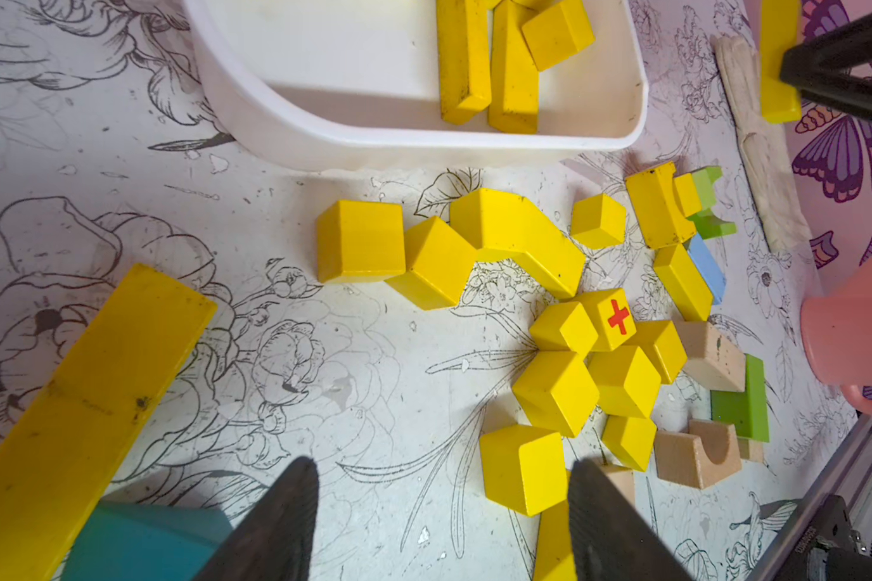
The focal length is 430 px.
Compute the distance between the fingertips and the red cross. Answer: The red cross sits 20.0 centimetres from the gripper's fingertips.
